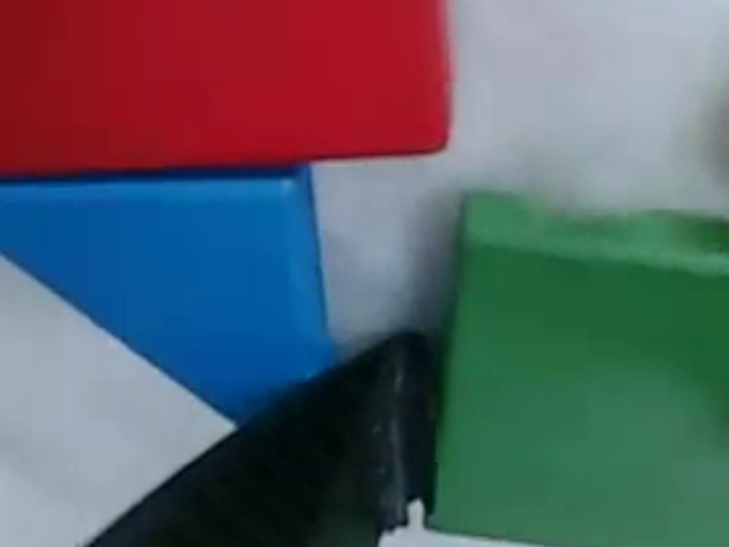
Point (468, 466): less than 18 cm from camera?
Yes.
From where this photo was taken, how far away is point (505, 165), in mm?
About 121 mm.
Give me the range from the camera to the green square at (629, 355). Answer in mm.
About 117 mm.
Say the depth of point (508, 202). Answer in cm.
About 12 cm.
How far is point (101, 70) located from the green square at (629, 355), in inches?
About 2 in.
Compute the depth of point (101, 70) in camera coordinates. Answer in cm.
About 11 cm.
